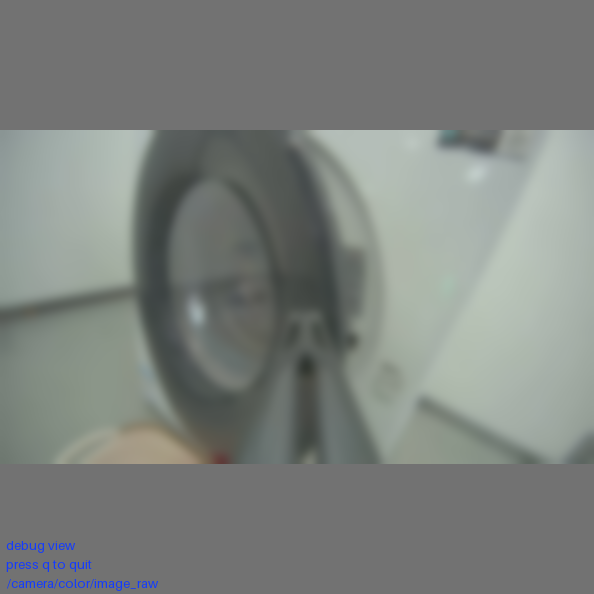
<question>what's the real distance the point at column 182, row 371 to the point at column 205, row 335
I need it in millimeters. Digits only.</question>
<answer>53</answer>
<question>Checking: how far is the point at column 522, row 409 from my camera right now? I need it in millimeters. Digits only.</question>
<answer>691</answer>
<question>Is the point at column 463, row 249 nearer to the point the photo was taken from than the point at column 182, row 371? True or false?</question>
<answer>True.</answer>
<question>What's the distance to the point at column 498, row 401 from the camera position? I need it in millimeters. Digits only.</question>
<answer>714</answer>
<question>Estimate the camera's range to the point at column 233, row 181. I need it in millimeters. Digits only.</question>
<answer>159</answer>
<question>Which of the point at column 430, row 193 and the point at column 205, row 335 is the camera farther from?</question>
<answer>point at column 205, row 335</answer>
